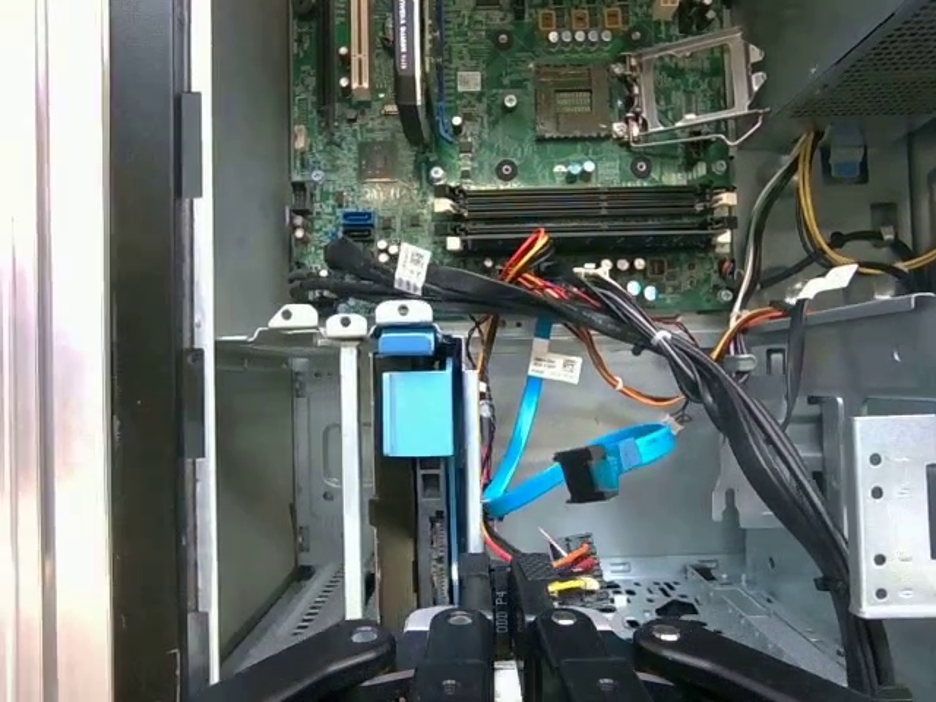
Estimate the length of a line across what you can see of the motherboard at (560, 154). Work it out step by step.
True size ≈ 24.6 cm
Opposite edges: (292, 153), (731, 156)
Apparent size = √((731 - 292)² + (156 - 153)²) = 439 px
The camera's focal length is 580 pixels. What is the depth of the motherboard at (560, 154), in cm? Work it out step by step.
Depth = focal length × true size / apparent size = 580 × 24.6 / 439 = 32.5 cm
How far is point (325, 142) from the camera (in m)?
0.325
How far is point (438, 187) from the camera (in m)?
0.305
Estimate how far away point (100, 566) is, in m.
0.338
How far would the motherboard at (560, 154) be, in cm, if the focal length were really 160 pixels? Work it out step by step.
Depth = focal length × true size / apparent size = 160 × 24.6 / 439 = 9.0 cm
